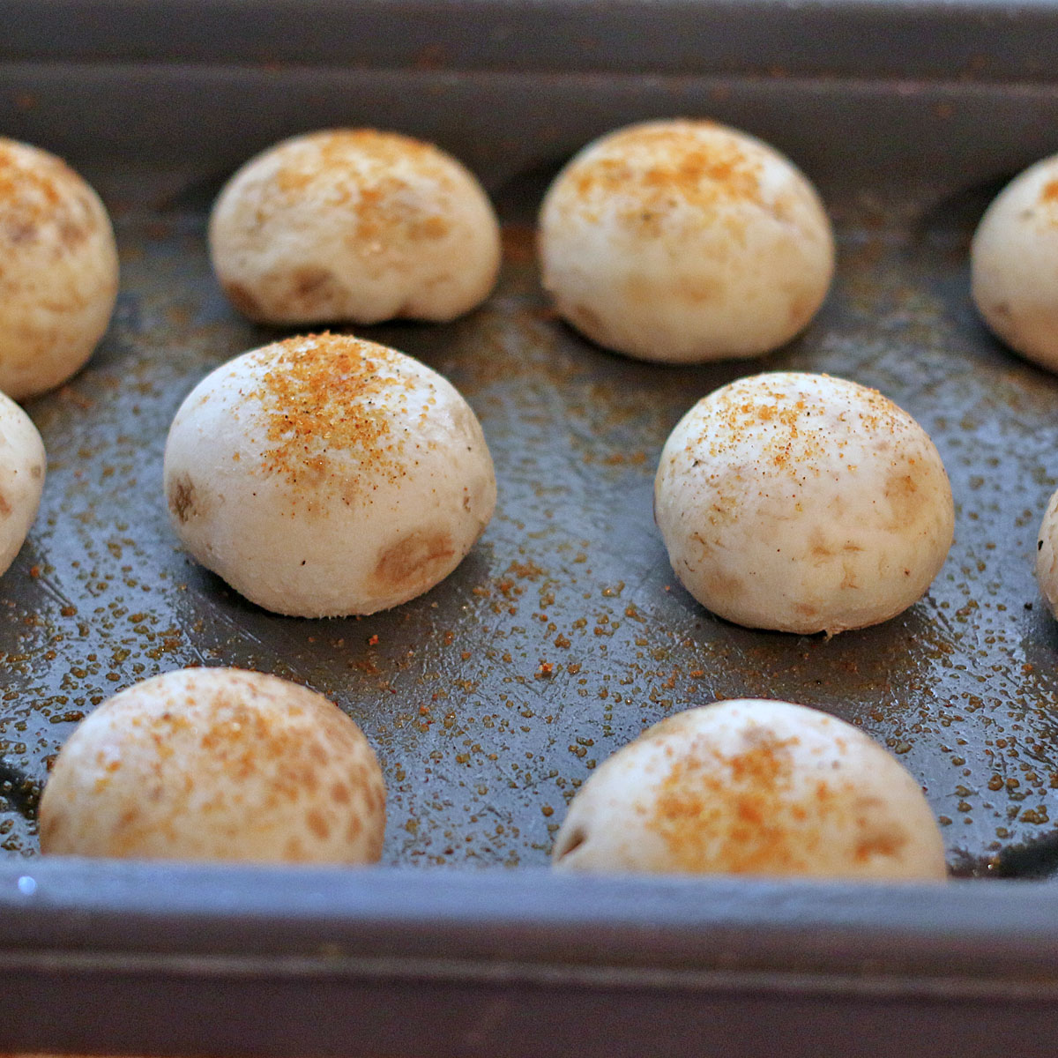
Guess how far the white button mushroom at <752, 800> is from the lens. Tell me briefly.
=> The z-distance from the camera to the white button mushroom at <752, 800> is 22.2 cm.
